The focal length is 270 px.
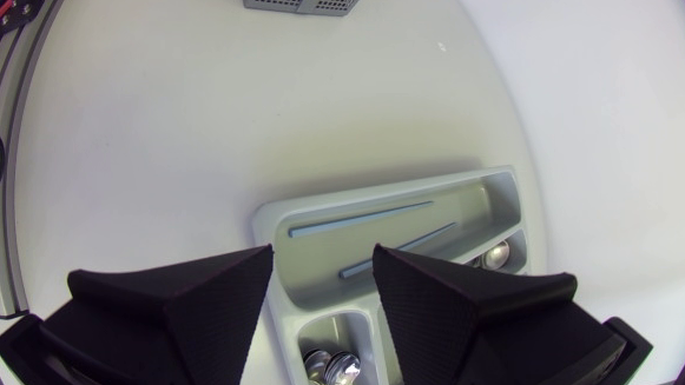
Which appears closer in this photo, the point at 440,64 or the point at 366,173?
the point at 366,173

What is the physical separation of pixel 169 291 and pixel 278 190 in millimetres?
178

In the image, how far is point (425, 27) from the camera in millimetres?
418

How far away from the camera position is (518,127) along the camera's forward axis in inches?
21.13

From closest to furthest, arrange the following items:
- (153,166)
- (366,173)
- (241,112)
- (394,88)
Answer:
(153,166), (241,112), (366,173), (394,88)

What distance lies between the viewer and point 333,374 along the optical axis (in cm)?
19.1

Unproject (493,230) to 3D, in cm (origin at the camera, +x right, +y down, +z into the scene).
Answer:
(20.4, 5.2, 31.9)

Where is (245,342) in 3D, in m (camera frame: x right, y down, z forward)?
(-0.035, 0.056, 0.084)

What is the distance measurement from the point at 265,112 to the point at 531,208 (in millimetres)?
561

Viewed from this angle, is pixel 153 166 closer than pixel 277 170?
Yes

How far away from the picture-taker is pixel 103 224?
0.142 meters

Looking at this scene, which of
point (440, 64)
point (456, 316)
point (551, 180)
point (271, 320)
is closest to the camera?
point (456, 316)

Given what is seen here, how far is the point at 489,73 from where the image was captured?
524 millimetres

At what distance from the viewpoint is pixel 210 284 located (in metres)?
0.059

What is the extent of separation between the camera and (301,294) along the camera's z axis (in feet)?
0.683

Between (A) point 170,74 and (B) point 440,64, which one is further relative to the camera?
(B) point 440,64

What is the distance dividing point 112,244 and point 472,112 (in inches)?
20.46

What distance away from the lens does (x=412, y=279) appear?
0.253ft

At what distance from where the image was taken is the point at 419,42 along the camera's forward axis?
0.389 meters

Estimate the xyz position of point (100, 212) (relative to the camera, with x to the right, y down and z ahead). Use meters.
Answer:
(-0.184, 0.018, 0.143)

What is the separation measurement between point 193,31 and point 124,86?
9.3 centimetres

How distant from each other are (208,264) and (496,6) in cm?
83.5

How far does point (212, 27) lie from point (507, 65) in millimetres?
687
